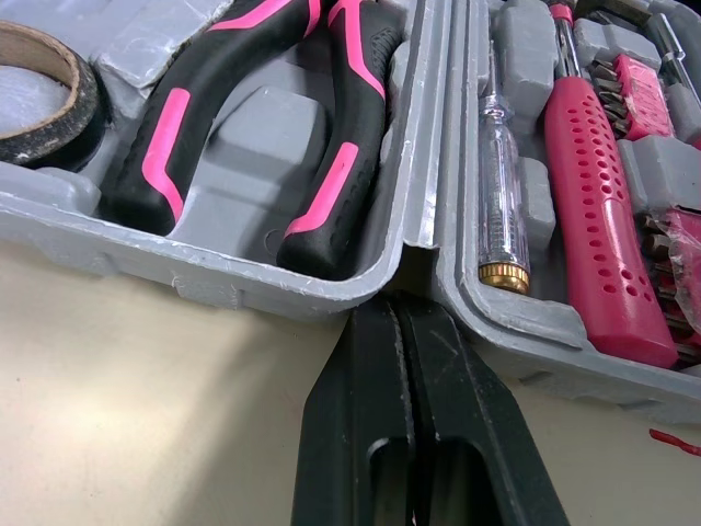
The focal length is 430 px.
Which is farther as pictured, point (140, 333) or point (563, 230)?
point (563, 230)

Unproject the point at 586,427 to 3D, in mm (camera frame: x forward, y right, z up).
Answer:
(97, 52, -37)

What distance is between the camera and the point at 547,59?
0.477 ft

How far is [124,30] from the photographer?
10.3 cm

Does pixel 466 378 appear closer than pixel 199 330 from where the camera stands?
Yes

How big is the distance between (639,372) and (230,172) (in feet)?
0.319

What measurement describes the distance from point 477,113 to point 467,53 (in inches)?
1.01

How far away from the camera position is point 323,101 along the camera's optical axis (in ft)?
0.399

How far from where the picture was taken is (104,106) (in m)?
0.096

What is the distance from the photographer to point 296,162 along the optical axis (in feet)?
0.336

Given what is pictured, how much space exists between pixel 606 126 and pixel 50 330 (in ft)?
0.504

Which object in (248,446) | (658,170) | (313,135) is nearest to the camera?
(248,446)

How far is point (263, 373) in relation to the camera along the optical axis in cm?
8.6

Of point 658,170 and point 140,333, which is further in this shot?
point 658,170

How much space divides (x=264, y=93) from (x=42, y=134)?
5.0 cm

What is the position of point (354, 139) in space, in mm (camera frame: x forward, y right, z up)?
(98, 0, 28)

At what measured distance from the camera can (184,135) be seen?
3.50 inches

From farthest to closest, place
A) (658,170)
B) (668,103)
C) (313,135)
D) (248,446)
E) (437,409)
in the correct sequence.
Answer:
(668,103) > (658,170) > (313,135) > (248,446) > (437,409)

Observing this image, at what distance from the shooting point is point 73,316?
8.3 centimetres

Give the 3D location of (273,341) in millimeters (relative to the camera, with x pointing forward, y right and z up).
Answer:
(90, -17, -16)

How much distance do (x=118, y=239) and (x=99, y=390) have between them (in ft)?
0.094

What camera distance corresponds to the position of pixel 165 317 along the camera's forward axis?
0.087 m

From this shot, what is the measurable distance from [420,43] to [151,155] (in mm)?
82
